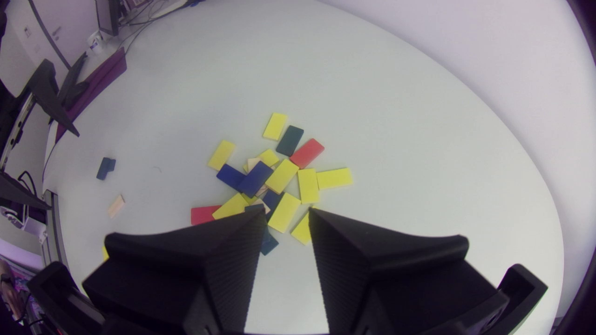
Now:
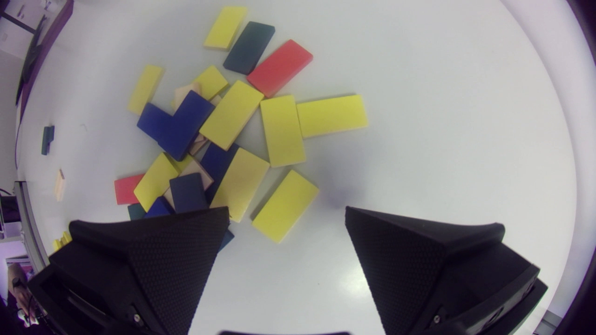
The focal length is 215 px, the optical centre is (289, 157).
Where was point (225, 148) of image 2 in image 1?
[278, 193]
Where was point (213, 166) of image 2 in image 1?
[270, 202]
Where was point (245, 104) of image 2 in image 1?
[290, 171]
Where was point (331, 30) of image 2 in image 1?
[334, 132]
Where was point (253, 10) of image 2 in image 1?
[290, 117]
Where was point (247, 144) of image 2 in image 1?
[289, 191]
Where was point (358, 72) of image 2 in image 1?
[348, 156]
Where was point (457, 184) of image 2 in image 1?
[412, 212]
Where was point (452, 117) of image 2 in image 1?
[405, 175]
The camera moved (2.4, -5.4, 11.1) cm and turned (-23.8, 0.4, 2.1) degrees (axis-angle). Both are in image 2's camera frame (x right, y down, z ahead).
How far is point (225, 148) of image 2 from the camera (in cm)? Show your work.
In image 1: (278, 193)
Lens distortion: small
Corrected for the turn = (278, 193) rotated by (23.8, -0.4, -2.1) degrees = (276, 103)
Shift in x = 276 − 225 = 51 px
Pixels from centre = 276 − 289 = -13 px
Depth = (focal length × move right − pixels from centre × move ahead) ÷ shift = (215 × 2.4 − (-13) × 11.1) ÷ 51 = (516 − (-144.3)) ÷ 51 = 660.3 ÷ 51 = 12.9 cm
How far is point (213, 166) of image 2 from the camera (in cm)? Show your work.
In image 1: (270, 202)
Lens distortion: small
Corrected for the turn = (270, 202) rotated by (23.8, -0.4, -2.1) degrees = (268, 112)
Shift in x = 268 − 213 = 55 px
Pixels from centre = 268 − 289 = -21 px
Depth = (focal length × move right − pixels from centre × move ahead) ÷ shift = (215 × 2.4 − (-21) × 11.1) ÷ 55 = (516 − (-233.1)) ÷ 55 = 749.1 ÷ 55 = 13.6 cm
